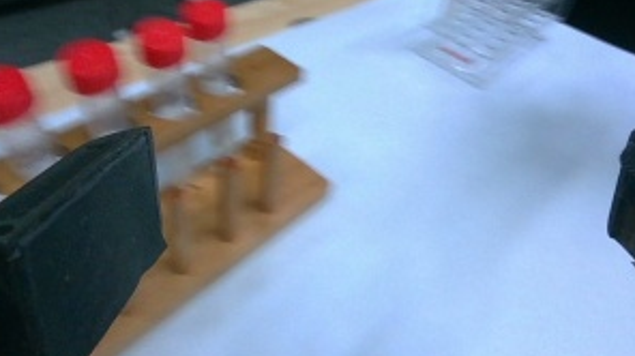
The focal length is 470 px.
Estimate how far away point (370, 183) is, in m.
0.328
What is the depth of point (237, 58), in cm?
26.9
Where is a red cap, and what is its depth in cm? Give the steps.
Location: (86, 58)
Endpoints: (78, 41), (103, 91)
Size in the image = √((103 − 78)² + (91 − 41)²) = 56 px
Actual size ≈ 2.2 cm
Depth = focal length × actual size / size in the image = 470 × 2.2 / 56 = 18.5 cm
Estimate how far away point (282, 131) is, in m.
0.356
